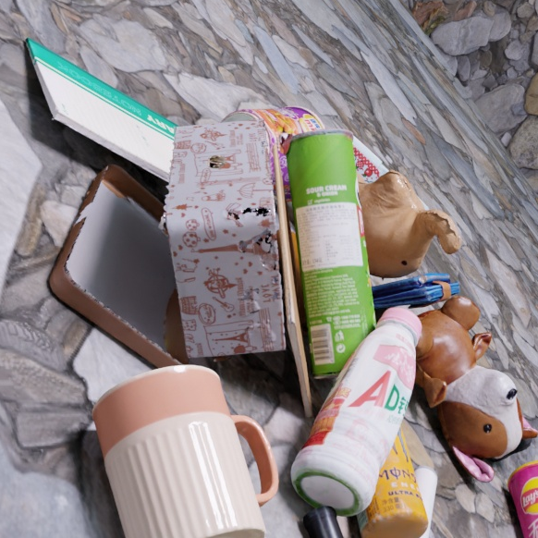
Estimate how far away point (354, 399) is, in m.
0.69
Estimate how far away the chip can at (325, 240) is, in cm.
82.2
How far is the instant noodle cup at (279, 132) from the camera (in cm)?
95.1
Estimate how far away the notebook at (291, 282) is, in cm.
77.1
